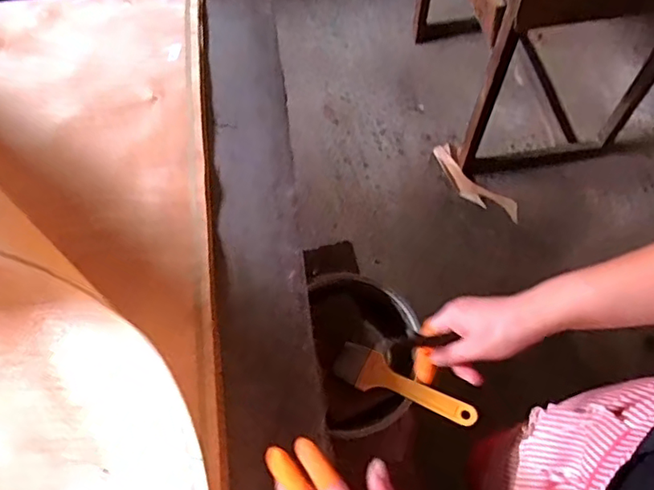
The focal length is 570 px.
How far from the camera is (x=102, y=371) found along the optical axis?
21.42 inches

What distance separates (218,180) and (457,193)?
0.996 metres

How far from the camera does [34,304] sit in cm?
57.6

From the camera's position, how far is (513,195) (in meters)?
1.549

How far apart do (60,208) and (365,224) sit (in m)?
0.973

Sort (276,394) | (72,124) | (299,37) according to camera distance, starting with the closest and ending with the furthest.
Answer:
(276,394)
(72,124)
(299,37)

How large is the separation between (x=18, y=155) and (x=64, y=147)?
5.2 cm

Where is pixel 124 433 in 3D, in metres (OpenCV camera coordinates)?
(-0.186, 0.173, 0.524)

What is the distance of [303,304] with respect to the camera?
617mm

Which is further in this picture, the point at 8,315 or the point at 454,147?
the point at 454,147

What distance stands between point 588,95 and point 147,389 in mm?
1628

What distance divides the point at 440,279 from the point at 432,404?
3.142 ft

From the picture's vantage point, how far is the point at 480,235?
156.9cm

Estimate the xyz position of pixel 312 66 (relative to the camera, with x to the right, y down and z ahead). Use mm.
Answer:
(-46, -550, 1754)

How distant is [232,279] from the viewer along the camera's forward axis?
62.5cm

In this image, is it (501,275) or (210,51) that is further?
(501,275)

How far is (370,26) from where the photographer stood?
1.848 m

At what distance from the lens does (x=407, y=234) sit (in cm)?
154.5

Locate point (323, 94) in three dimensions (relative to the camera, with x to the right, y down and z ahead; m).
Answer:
(-0.011, -0.459, 1.739)

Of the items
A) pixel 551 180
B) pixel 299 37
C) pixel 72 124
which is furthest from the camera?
pixel 299 37

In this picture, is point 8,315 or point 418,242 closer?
point 8,315

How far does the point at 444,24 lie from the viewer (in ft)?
5.869

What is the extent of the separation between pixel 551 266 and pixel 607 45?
0.726 metres
